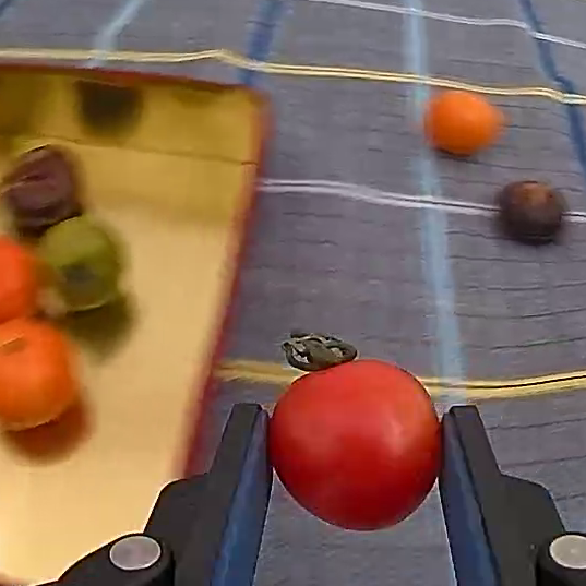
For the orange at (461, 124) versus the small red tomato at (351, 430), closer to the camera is the small red tomato.
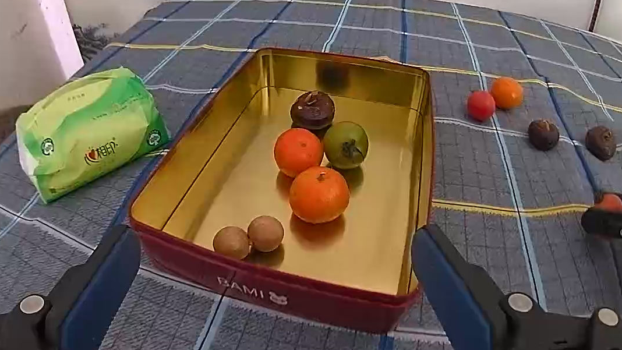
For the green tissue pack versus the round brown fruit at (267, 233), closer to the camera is the round brown fruit.
